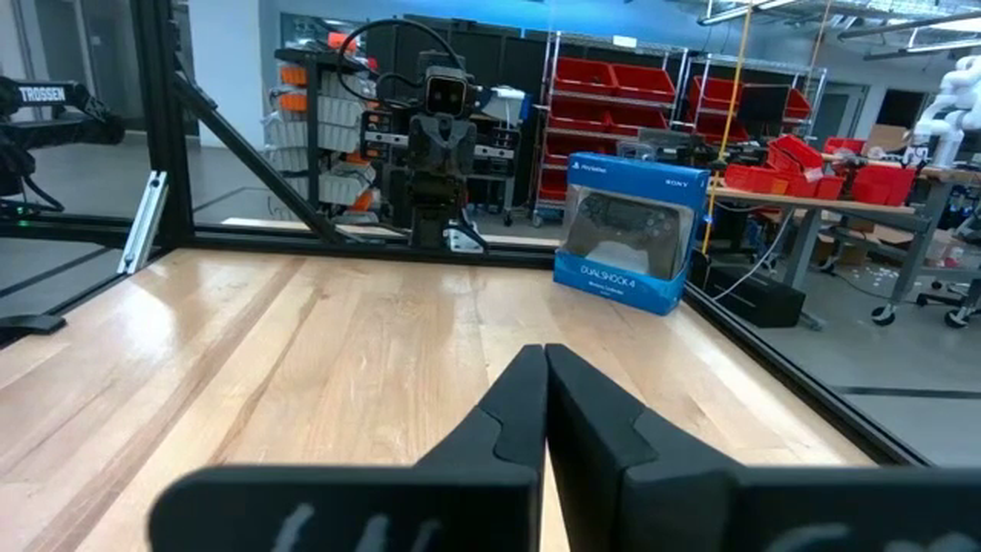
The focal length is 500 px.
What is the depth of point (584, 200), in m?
0.67
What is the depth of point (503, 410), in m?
0.07
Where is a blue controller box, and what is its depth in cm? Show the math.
Position in the image: (635, 200)
Opposite edges: (618, 301), (640, 162)
Apparent size = √((640 − 618)² + (301 − 162)²) = 141 px
Actual size ≈ 18.1 cm
Distance from the camera = focal length × actual size ÷ apparent size = 500 × 18.1 ÷ 141 = 64.2 cm
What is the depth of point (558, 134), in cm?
379.4
